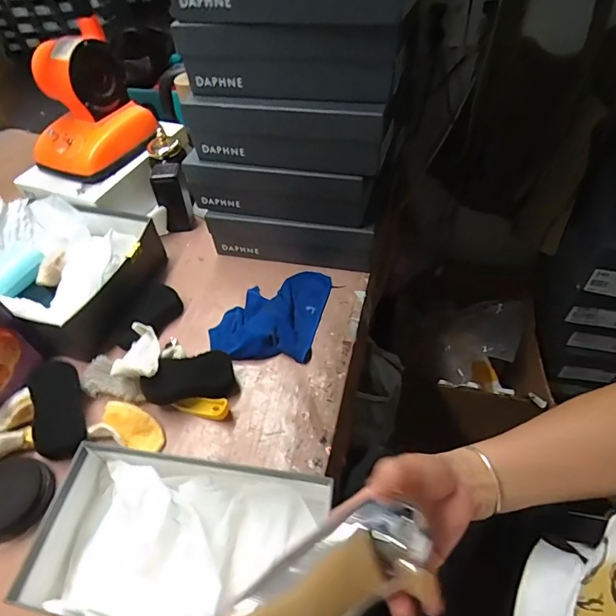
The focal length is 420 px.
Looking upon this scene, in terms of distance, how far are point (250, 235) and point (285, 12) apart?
333 mm

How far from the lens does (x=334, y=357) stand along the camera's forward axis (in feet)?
2.09

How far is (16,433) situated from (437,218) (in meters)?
0.93

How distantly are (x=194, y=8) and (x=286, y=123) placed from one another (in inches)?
6.86

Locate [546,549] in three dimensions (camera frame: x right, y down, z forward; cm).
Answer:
(21.6, 22.0, 40.7)

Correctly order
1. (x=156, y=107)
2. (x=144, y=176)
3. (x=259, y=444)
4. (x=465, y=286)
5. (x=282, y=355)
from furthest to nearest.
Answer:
(x=465, y=286) → (x=156, y=107) → (x=144, y=176) → (x=282, y=355) → (x=259, y=444)

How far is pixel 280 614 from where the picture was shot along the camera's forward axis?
25.7 cm

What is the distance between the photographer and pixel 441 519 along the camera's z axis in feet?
1.21

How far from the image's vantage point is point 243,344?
0.63m

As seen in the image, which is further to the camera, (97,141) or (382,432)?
(382,432)

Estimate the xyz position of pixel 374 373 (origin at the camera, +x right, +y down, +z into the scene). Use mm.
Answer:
(122, 119, 793)

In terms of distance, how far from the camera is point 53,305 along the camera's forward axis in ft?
2.07

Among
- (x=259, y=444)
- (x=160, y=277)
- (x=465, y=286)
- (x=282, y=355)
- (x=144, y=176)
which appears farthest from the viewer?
(x=465, y=286)

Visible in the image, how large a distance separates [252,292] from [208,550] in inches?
15.43

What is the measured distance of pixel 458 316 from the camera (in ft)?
3.56

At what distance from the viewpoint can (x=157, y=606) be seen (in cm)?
43.2

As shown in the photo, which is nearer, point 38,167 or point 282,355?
point 282,355

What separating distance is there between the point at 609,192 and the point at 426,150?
1.191 ft

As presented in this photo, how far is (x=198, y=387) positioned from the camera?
59.5 cm

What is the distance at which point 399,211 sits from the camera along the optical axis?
1019mm

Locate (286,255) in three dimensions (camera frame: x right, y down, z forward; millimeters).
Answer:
(-40, -94, 758)

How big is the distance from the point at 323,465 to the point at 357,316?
0.24 meters
